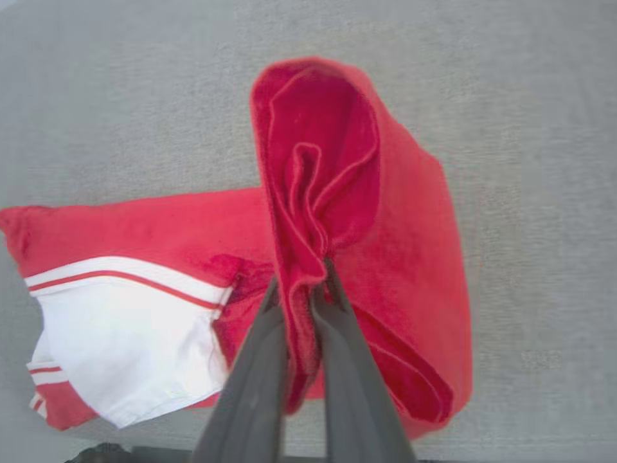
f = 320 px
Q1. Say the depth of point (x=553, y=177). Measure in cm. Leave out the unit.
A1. 17.3

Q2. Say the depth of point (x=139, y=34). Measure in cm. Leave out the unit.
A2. 28.1

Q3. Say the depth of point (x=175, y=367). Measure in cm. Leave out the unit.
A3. 18.0

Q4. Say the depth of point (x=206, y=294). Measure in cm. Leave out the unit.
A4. 18.4

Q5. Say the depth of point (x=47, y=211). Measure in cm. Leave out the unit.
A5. 22.5

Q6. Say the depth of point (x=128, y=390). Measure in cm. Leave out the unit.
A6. 18.5

